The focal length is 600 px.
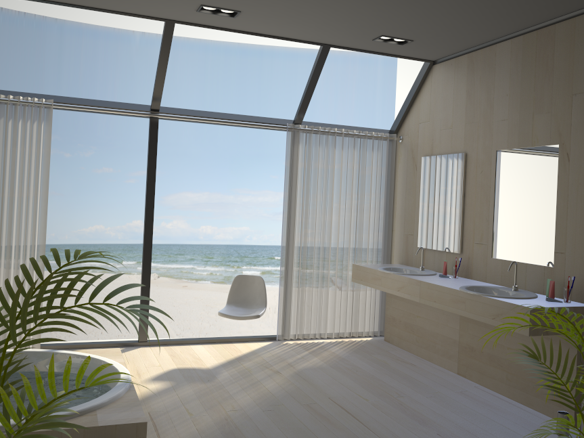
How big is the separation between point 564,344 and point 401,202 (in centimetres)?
248

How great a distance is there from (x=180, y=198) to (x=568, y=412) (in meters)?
12.8

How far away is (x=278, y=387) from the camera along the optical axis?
4402 millimetres

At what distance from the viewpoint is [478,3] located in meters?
4.00

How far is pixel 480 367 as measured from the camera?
470 centimetres

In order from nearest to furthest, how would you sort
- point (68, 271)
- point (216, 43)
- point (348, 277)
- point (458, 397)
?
point (68, 271) < point (458, 397) < point (348, 277) < point (216, 43)

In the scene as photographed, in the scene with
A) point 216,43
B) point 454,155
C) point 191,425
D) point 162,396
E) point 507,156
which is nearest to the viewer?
point 191,425

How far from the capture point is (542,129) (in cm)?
432

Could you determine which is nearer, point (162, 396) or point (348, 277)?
point (162, 396)

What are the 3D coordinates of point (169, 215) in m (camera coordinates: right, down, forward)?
(-3.18, -0.09, 15.59)

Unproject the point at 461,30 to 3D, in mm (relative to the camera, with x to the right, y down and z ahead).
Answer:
(1324, -1473, 4625)

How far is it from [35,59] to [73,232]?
13.9 feet

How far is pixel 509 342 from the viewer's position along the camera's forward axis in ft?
14.5

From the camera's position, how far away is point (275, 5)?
13.9ft

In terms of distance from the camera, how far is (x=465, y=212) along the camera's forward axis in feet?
16.9

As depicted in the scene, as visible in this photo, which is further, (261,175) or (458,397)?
(261,175)

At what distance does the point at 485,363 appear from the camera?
15.2 feet

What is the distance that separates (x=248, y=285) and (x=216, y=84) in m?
11.2

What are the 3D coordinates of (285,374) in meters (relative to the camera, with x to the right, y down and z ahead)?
(-0.05, 1.22, 4.75)

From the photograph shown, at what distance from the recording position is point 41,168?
196 inches

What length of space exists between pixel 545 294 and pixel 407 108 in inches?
96.9

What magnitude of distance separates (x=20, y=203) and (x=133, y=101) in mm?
10866

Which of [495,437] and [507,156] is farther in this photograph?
[507,156]
